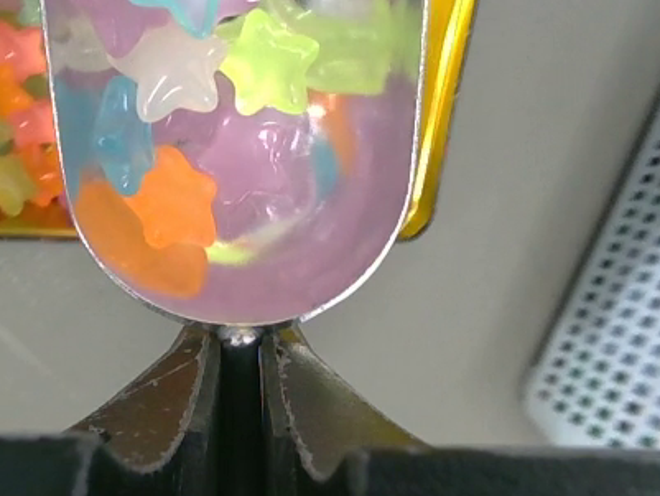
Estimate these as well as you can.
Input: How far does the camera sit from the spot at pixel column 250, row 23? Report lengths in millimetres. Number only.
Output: 100
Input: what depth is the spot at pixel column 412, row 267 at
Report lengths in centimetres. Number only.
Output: 33.3
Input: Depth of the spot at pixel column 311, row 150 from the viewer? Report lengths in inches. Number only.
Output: 4.2
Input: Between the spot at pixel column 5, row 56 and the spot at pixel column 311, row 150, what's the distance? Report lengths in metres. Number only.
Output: 0.136
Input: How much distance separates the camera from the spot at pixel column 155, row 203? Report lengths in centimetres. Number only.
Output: 10.5
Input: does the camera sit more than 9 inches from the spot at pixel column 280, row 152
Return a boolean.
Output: false
